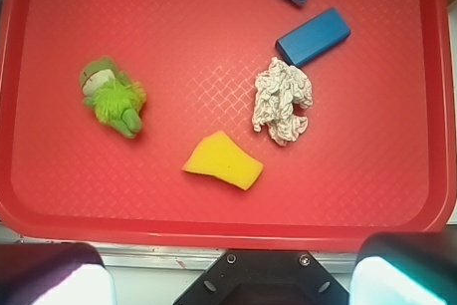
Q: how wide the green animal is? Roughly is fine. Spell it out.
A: four centimetres
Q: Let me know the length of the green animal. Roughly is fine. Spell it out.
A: six centimetres
